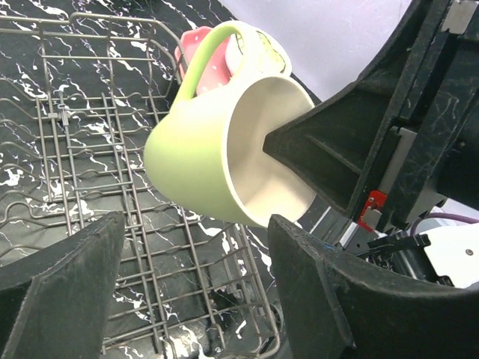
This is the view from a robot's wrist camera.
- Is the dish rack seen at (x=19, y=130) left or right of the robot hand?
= left
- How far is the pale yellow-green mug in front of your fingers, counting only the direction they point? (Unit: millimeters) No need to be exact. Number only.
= 21
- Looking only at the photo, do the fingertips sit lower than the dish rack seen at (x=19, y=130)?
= yes
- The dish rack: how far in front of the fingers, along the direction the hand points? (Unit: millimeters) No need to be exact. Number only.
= 227
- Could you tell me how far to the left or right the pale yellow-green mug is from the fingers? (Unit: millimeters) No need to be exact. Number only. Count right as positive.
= +8
